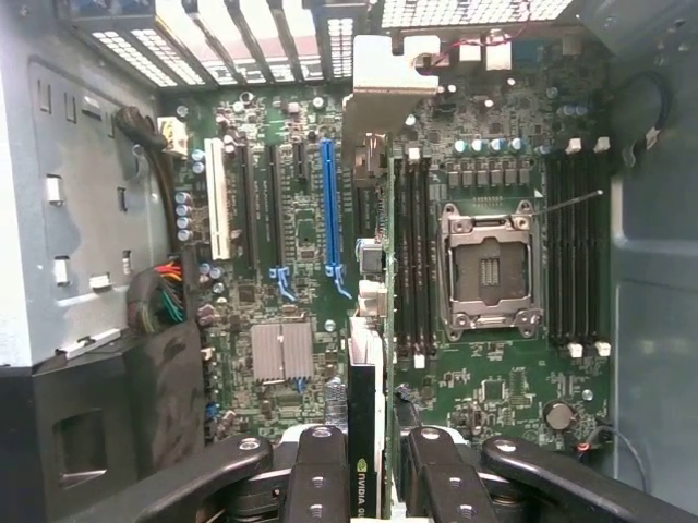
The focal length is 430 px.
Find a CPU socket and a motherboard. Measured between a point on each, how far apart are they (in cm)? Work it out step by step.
CPU socket: at (489, 266), depth: about 31.9 cm
Motherboard: at (491, 381), depth: about 32.8 cm
Offset in the image plane: about 8.9 cm
Depth offset = 32.8 - 31.9 = 0.9 cm
Distance = sqrt(offset in the image plane^2 + depth offset^2) = sqrt(8.9^2 + 0.9^2) = 8.9 cm
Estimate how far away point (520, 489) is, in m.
0.093
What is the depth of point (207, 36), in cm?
23.0
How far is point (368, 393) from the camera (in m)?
0.123
